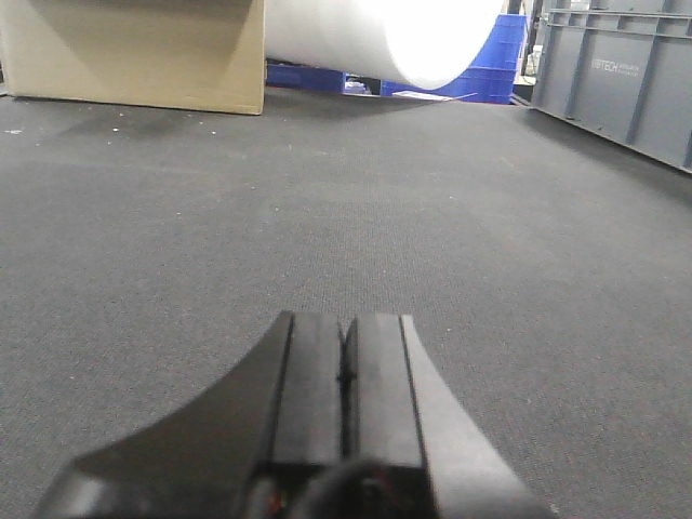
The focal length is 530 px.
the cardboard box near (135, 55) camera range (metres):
0.953
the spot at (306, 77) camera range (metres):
1.348
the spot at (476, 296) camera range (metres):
0.425
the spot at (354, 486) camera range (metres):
0.070
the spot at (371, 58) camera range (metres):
1.102
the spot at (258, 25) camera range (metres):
0.960
